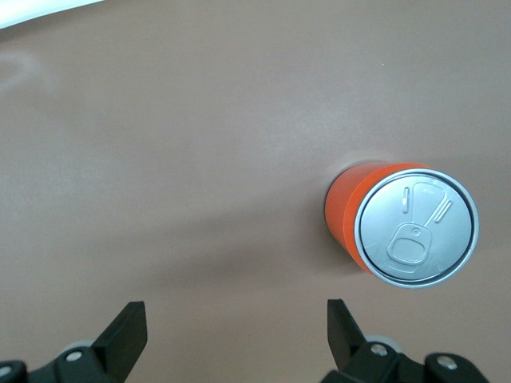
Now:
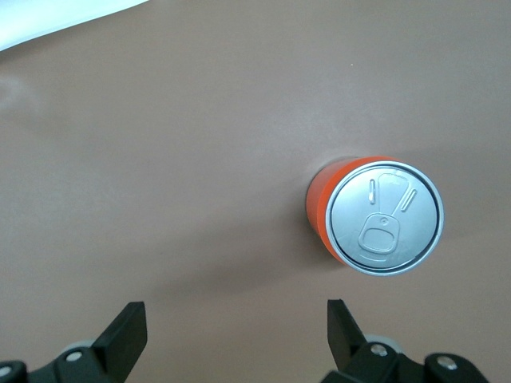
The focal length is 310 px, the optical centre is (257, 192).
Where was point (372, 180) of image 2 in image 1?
[406, 188]
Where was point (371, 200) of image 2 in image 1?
[404, 209]
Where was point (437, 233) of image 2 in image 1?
[471, 247]
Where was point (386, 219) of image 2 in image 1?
[418, 230]
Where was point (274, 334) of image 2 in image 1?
[282, 337]
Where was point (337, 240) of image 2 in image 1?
[364, 248]
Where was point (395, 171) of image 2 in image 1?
[431, 180]
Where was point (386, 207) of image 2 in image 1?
[419, 217]
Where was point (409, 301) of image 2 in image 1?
[422, 311]
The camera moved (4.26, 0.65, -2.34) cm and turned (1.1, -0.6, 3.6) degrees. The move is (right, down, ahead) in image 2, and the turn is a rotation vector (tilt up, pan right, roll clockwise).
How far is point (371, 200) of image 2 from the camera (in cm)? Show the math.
Match in image 1: (404, 209)
Lens distortion: small
Corrected for the turn = (404, 209) rotated by (-1.1, 0.6, -3.6) degrees = (409, 206)
Disparity in x = 409 - 371 = 38 px
Pixels from centre = 409 - 257 = 152 px
Depth = (focal length * move right - pixels from centre * move ahead) / disparity = (310 * 4.26 - 152 * (-2.34)) / 38 = (1320.6 - (-355.68)) / 38 = 1676.28 / 38 = 44.1 cm
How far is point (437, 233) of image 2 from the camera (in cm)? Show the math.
Match in image 1: (471, 247)
Lens distortion: small
Corrected for the turn = (471, 247) rotated by (-1.1, 0.6, -3.6) degrees = (480, 240)
Disparity in x = 480 - 437 = 43 px
Pixels from centre = 480 - 257 = 223 px
Depth = (focal length * move right - pixels from centre * move ahead) / disparity = (310 * 4.26 - 223 * (-2.34)) / 43 = (1320.6 - (-521.82)) / 43 = 1842.42 / 43 = 42.8 cm
